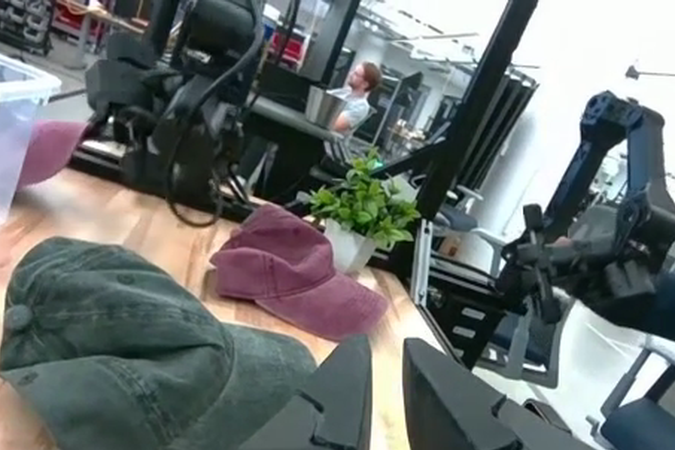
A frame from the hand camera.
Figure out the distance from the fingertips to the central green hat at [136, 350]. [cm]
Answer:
Around 26.0 cm.
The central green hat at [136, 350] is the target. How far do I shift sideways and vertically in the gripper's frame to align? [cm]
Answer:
Left: 15.1 cm and down: 10.2 cm.
